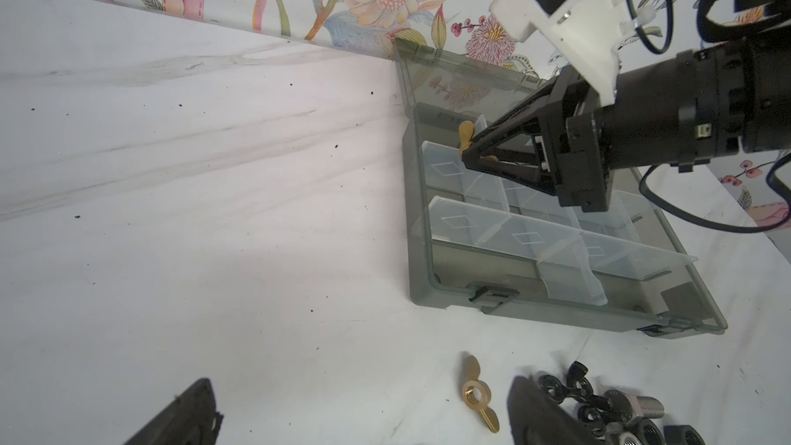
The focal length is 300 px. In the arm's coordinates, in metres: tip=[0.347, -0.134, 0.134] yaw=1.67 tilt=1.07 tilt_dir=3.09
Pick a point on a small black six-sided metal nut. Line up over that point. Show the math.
Small black six-sided metal nut: at (684, 442)
Where the gripper would land: (314, 415)
Offset right in the image ~ 0.292 m
Offset up in the image ~ -0.016 m
Image right, in the arm's axes = (cos(yaw), sin(yaw)) = (cos(1.67), sin(1.67)) = (-0.099, 0.995)
Image up, in the arm's axes = (-sin(yaw), cos(yaw)) = (-0.995, -0.099)
Move = offset right * image right + offset up * image up = 0.292 * (-0.099, 0.995) + (-0.016) * (-0.995, -0.099) = (-0.013, 0.292) m
Goal = tip + move = (0.347, -0.134) + (-0.013, 0.292) = (0.334, 0.158) m
Length of the move = sqrt((-0.013)**2 + 0.292**2) = 0.292 m
Lined up before moving (within 0.02 m)? 0.292 >= 0.02, so no
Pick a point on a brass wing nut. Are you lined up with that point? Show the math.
Brass wing nut: at (472, 385)
Where the gripper would land: (314, 415)
Offset right in the image ~ 0.115 m
Offset up in the image ~ 0.019 m
Image right, in the arm's axes = (cos(yaw), sin(yaw)) = (cos(1.67), sin(1.67)) = (-0.099, 0.995)
Image up, in the arm's axes = (-sin(yaw), cos(yaw)) = (-0.995, -0.099)
Move = offset right * image right + offset up * image up = 0.115 * (-0.099, 0.995) + 0.019 * (-0.995, -0.099) = (-0.030, 0.113) m
Goal = tip + move = (0.347, -0.134) + (-0.030, 0.113) = (0.317, -0.021) m
Length of the move = sqrt((-0.030)**2 + 0.113**2) = 0.117 m
Lined up (within 0.02 m)? 0.117 >= 0.02, so no
